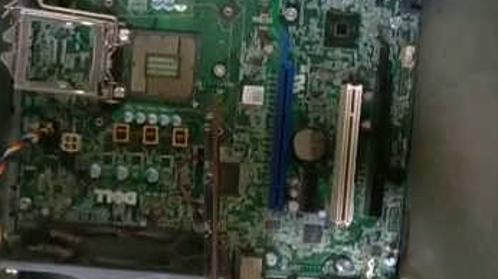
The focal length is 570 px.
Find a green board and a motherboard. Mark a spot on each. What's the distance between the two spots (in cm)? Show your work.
Green board: pixel (238, 30), depth: about 35.4 cm
Motherboard: pixel (216, 53), depth: about 35.5 cm
Offset in the image plane: about 1.9 cm
Depth offset = 35.5 - 35.4 = 0.1 cm
Straight-line distance = sqrt(offset in the image plane^2 + depth offset^2) = sqrt(1.9^2 + 0.1^2) = 1.9 cm
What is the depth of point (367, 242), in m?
0.359
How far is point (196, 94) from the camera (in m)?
0.356
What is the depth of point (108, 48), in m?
0.348
